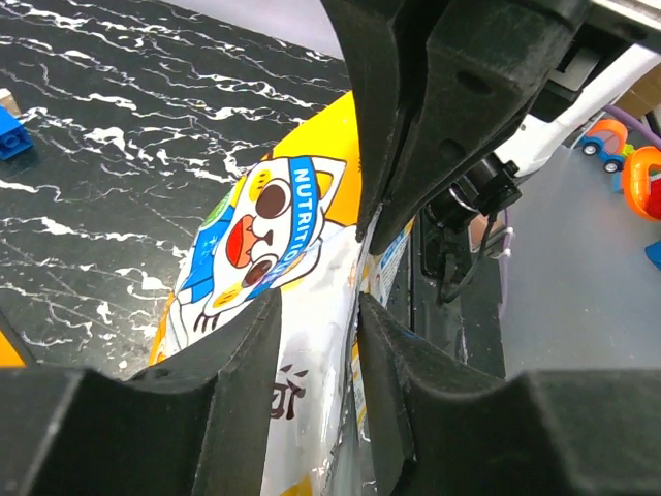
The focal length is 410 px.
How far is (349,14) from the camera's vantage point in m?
0.087

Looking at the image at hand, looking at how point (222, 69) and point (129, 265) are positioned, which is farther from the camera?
point (222, 69)

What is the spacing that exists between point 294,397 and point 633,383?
0.133m

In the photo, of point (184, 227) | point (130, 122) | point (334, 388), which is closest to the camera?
point (334, 388)

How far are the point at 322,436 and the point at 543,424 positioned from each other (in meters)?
0.122

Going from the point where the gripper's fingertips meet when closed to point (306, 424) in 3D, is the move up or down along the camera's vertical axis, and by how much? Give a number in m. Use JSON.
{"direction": "down", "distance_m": 0.045}

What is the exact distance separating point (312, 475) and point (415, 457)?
0.287 feet

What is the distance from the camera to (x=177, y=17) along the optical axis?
57.3cm

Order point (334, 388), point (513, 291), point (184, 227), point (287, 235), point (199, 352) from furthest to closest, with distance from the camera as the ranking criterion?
1. point (513, 291)
2. point (184, 227)
3. point (287, 235)
4. point (334, 388)
5. point (199, 352)

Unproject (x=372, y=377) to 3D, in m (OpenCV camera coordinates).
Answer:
(0.013, 0.034, 0.110)

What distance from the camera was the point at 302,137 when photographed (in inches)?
9.88

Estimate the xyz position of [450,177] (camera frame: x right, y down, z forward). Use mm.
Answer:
(44, -25, 138)

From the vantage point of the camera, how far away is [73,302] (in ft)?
1.223

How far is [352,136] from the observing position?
23.0cm

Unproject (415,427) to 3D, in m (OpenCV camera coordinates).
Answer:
(0.014, 0.027, 0.062)

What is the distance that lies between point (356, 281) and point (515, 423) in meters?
0.138

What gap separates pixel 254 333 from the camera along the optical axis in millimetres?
101

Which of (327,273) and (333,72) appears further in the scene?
(333,72)

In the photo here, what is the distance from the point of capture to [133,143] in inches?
18.30

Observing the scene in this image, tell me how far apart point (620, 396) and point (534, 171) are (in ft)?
1.443

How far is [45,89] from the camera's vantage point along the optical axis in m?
0.461

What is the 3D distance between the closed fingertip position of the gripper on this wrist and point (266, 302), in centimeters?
2.7

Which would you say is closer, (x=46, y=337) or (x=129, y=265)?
(x=46, y=337)

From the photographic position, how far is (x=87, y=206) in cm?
41.6

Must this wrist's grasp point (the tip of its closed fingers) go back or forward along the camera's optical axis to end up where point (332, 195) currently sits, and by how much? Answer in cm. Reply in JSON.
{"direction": "forward", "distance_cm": 7.1}

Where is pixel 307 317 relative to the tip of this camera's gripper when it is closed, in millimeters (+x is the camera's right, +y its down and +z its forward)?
(-5, 10, 24)

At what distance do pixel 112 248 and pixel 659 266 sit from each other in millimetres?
794
